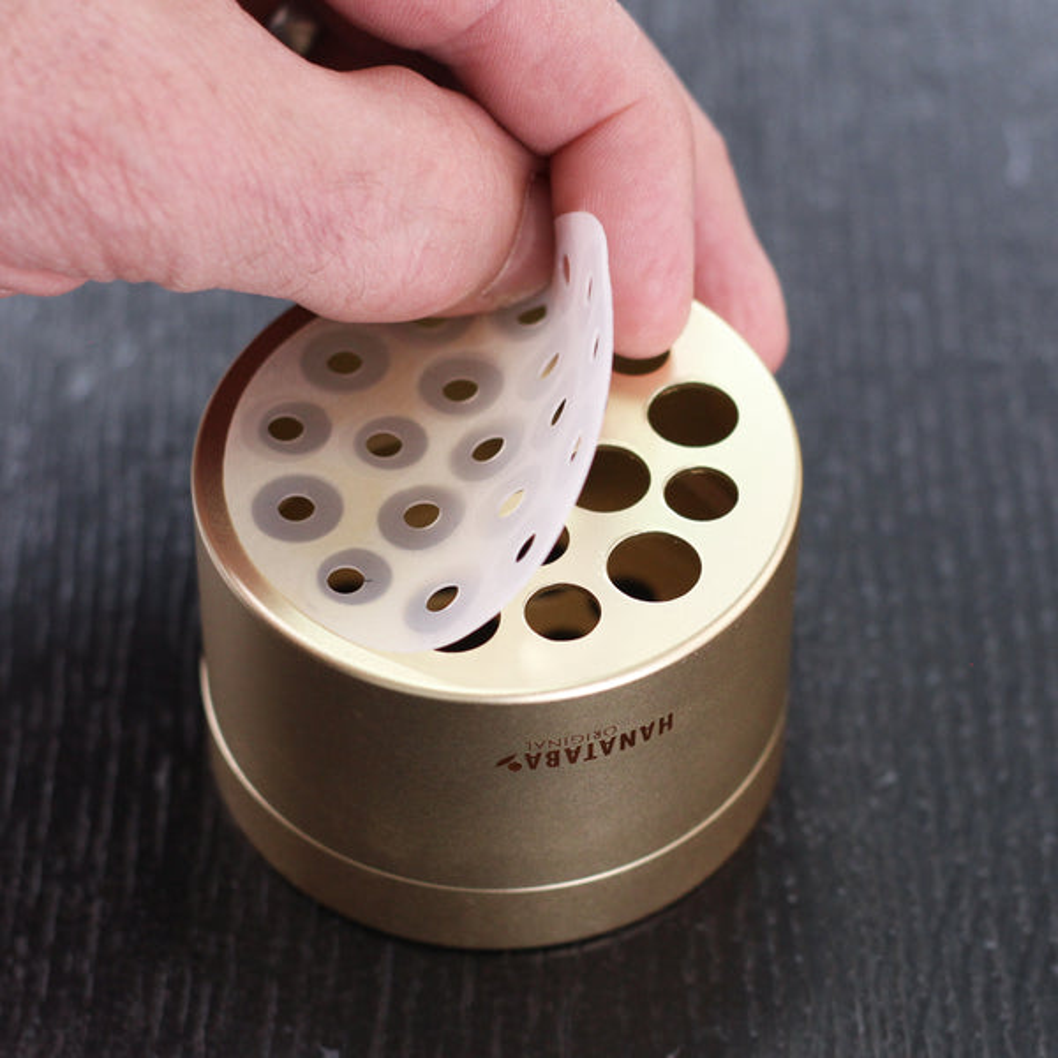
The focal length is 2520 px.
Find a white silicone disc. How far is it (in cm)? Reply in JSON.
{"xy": [422, 454], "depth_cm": 29.1}
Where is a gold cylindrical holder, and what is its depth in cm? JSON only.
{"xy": [531, 697], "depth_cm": 26.3}
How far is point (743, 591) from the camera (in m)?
0.273
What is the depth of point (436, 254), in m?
0.280
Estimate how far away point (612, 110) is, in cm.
29.1
